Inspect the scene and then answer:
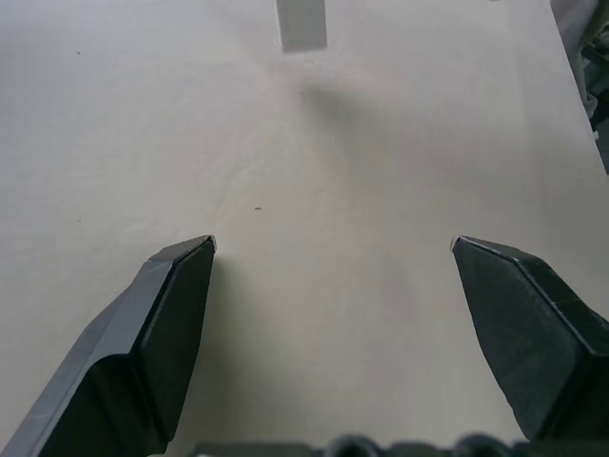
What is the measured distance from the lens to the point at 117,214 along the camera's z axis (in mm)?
105

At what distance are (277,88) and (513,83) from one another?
0.151 metres

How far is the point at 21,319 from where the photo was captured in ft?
0.281

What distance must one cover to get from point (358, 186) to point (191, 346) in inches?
3.20

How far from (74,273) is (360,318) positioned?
0.077 metres

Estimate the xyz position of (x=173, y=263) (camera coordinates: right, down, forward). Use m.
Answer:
(-0.026, 0.007, 0.076)

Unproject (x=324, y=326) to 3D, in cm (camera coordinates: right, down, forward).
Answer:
(0.6, 2.7, 10.4)

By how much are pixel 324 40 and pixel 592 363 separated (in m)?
0.134

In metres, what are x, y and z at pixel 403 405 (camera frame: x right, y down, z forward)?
(0.026, 0.046, 0.098)

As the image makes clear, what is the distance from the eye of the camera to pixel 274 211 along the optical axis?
0.120m

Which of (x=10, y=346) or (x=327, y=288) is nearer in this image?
(x=10, y=346)

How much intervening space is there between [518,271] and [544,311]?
1.0 cm

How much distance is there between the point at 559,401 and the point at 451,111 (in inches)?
5.83

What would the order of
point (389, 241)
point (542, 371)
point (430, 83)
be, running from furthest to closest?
1. point (430, 83)
2. point (389, 241)
3. point (542, 371)

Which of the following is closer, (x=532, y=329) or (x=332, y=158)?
(x=532, y=329)

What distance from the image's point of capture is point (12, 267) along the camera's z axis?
0.299 feet

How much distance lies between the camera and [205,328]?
0.095 meters

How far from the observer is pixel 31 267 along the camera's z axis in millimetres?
92

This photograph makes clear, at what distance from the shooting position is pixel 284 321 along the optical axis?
0.102 metres

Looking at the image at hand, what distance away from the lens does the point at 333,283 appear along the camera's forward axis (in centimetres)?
11.2

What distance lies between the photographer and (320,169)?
13.5 centimetres

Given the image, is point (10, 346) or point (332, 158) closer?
point (10, 346)

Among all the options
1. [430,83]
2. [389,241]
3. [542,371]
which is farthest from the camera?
[430,83]
